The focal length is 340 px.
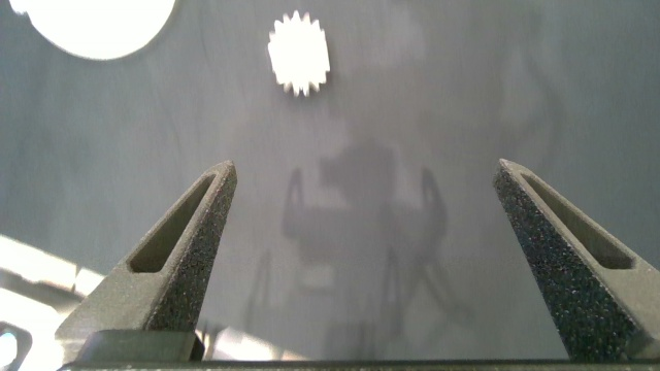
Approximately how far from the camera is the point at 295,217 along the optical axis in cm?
27.8

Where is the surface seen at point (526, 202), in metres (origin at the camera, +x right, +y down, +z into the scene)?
(0.058, 0.005, 0.100)

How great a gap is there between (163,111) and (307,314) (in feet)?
0.688

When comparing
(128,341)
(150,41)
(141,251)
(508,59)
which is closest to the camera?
(128,341)

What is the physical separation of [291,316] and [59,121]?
0.853ft

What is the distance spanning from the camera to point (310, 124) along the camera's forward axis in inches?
10.52

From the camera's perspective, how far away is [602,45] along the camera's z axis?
0.795 ft

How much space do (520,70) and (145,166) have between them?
12.17 inches

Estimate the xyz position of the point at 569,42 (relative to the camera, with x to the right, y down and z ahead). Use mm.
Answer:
(173, -105, 244)

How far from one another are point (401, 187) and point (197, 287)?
0.202m

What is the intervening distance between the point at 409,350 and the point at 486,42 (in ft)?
0.839

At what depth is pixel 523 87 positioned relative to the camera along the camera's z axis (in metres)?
0.250

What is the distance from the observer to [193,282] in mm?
86

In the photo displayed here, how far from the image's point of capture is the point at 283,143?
0.271 m

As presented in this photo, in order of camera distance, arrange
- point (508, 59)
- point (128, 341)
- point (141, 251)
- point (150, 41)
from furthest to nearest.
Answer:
point (150, 41) → point (508, 59) → point (141, 251) → point (128, 341)

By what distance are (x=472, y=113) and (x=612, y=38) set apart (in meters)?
0.109

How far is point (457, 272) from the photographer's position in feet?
0.895

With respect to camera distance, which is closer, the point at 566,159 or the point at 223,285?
the point at 566,159

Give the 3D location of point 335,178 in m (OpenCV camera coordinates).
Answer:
(0.001, -0.006, 0.271)

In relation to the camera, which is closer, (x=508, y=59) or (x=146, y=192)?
(x=508, y=59)

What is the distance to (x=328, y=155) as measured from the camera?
269mm

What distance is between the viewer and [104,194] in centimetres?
28.9

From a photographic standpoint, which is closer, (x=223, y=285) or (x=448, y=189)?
(x=448, y=189)
